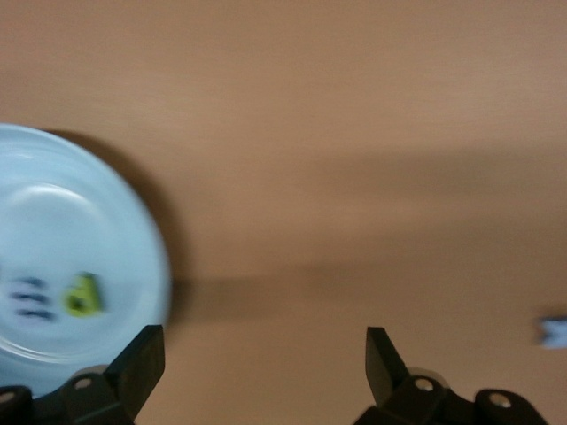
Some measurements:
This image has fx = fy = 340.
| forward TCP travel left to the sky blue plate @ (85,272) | 4in |
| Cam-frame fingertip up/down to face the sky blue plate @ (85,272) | up |
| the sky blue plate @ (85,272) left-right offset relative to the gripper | 6in to the left |
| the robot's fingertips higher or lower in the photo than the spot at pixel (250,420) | higher |
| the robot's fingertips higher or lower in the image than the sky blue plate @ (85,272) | lower |
